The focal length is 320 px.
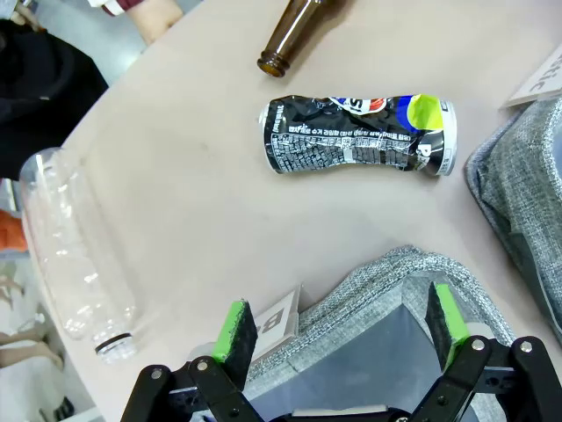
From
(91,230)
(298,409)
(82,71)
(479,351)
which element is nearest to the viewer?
(479,351)

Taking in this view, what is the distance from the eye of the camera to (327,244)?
0.245 meters

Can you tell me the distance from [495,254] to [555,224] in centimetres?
9.3

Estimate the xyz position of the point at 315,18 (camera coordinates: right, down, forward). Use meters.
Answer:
(0.033, -0.189, 0.264)

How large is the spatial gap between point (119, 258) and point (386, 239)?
0.851ft

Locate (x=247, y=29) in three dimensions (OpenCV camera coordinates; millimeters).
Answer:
(-35, -189, 284)

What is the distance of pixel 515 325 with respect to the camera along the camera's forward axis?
195 millimetres

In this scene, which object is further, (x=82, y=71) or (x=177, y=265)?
(x=82, y=71)

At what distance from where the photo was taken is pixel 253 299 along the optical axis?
25.8 centimetres

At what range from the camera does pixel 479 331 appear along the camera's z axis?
90 millimetres

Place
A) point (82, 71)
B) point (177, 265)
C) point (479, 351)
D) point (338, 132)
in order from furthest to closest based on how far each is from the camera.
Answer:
point (82, 71) → point (177, 265) → point (338, 132) → point (479, 351)

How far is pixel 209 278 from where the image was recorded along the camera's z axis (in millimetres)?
270

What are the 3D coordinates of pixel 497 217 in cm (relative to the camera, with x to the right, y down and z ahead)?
(15.7, 0.1, 19.4)

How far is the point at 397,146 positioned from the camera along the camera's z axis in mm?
189

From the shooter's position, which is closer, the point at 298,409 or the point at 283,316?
the point at 283,316

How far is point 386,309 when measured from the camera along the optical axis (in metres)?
0.220

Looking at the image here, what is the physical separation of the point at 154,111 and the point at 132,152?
0.162ft

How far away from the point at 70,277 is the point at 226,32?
33.4 cm

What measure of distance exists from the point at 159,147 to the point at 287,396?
10.25 inches

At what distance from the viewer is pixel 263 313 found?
0.250 meters

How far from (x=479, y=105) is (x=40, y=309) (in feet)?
6.054

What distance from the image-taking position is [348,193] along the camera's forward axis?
243mm

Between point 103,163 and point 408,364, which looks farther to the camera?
point 103,163
